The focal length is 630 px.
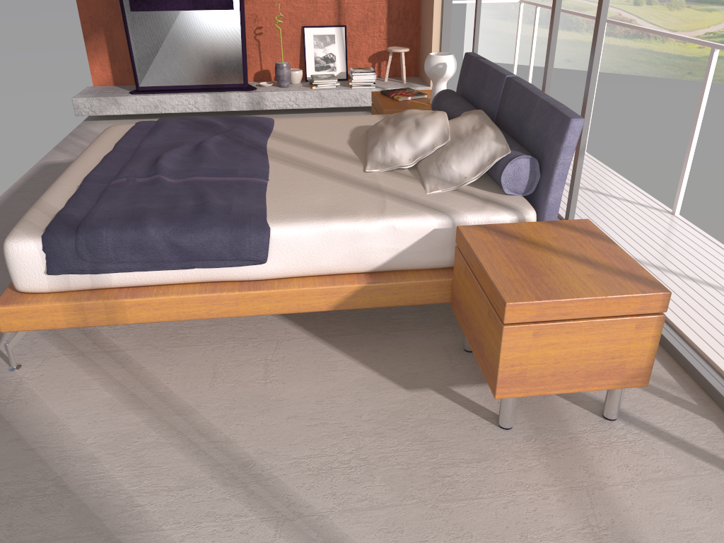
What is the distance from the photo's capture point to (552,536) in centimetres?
188

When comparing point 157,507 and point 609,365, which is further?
point 609,365

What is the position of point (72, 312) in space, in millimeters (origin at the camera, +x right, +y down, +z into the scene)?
(-1180, 169, 2556)

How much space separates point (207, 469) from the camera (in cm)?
213

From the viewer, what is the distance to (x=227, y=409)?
2.41 meters

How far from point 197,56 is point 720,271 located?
4.99 meters

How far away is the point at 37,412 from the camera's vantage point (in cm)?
240

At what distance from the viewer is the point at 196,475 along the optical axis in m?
2.11

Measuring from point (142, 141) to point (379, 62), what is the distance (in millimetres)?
3894

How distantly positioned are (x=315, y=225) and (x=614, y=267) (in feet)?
3.80

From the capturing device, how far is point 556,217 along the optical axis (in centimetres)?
279

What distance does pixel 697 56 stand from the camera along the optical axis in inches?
770

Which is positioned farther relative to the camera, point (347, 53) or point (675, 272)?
point (347, 53)

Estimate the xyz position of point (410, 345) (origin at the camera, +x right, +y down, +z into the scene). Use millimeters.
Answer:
(215, 328, 2784)

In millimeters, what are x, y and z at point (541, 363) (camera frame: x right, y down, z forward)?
(609, 312, 2122)

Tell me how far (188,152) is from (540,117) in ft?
5.90

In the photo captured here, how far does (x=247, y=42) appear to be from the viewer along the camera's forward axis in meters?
6.58

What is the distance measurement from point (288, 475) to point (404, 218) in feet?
3.70

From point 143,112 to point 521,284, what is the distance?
5.19 metres

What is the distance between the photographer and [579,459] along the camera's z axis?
2.16 metres

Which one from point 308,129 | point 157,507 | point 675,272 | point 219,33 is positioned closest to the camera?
point 157,507

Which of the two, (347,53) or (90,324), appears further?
(347,53)

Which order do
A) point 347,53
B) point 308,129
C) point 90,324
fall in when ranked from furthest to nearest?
point 347,53, point 308,129, point 90,324
